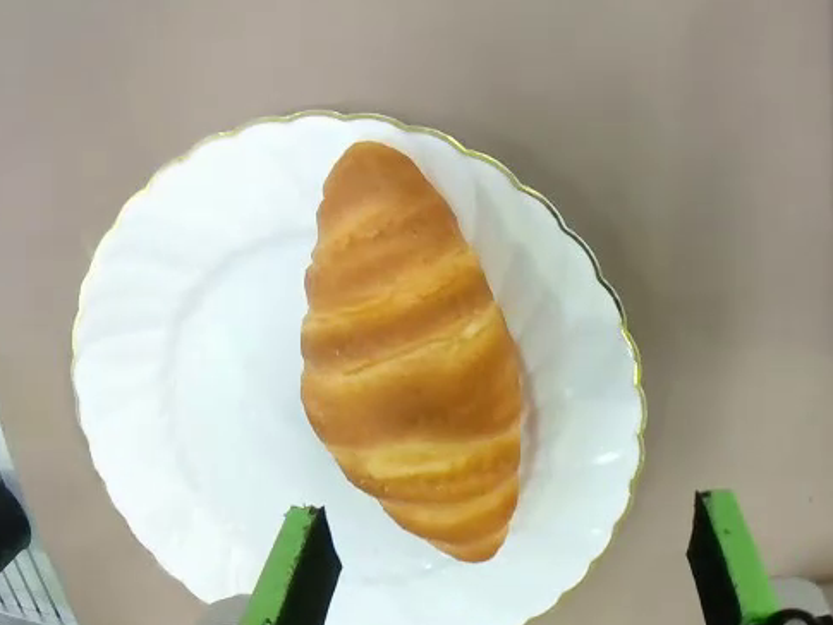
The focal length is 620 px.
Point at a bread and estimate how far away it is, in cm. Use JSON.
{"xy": [411, 371], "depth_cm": 17.1}
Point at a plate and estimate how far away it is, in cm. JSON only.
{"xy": [165, 385], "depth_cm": 22.4}
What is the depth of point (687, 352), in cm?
21.7
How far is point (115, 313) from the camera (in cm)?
20.7
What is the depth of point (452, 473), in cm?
18.5
